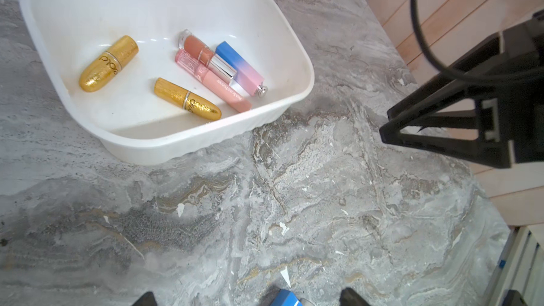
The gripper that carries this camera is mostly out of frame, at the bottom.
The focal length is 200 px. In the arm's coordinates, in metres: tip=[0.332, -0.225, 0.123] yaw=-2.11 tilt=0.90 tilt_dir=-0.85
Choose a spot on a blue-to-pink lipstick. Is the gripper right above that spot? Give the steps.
Blue-to-pink lipstick: pixel (240, 64)
Where the gripper would land: (207, 283)
Offset right in the image ~ 0.020 m
Offset up in the image ~ 0.238 m
Image right, in the arm's axes = (cos(yaw), sin(yaw)) = (cos(-2.11), sin(-2.11)) = (-0.513, -0.858)
Image up, in the arm's axes = (-sin(yaw), cos(yaw)) = (0.858, -0.513)
Move = offset right * image right + offset up * image up = 0.020 * (-0.513, -0.858) + 0.238 * (0.858, -0.513) = (0.194, -0.139) m
Goal = tip + move = (0.332, -0.225) + (0.194, -0.139) = (0.526, -0.364) m
Distance to move = sqrt(0.194**2 + (-0.139)**2) = 0.239 m
Lined up (within 0.02 m)? 0.239 >= 0.02, so no
